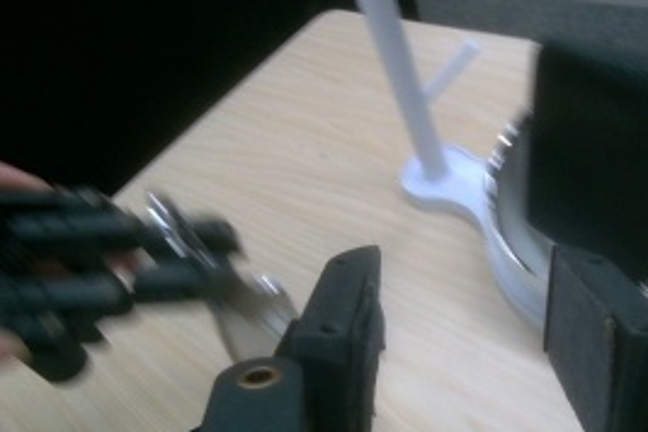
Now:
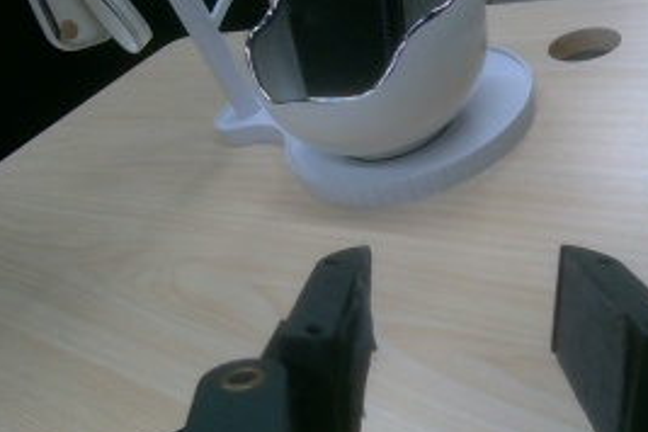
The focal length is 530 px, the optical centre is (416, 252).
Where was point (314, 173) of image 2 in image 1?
[522, 297]
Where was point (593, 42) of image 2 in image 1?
out of view
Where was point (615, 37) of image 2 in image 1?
out of view
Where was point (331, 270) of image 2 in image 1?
on the gripper
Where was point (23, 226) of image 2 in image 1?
hidden
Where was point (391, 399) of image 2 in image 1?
out of view
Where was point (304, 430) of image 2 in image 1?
on the gripper
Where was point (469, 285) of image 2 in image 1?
out of view
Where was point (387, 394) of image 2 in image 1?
out of view
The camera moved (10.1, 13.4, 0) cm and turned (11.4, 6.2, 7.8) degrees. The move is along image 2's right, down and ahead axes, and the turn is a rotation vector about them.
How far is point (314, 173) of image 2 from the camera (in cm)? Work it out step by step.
Match in image 1: (522, 297)
Lens distortion: small
With the camera's turn undone = (522, 297) rotated by (-11.4, -6.2, -7.8) degrees = (478, 393)
Parallax in y = 393 - 173 = 220 px
Pixels from centre = 393 - 252 = 141 px
Depth = (focal length * move down - pixels from centre * move ahead) / parallax = (530 * 13.4 - 141 * 0) / 220 = (7102 - 0) / 220 = 7102 / 220 = 32.3 cm
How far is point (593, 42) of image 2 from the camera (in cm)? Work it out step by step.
Match in image 1: out of view, so can't triangulate
Estimated depth: about 36.7 cm
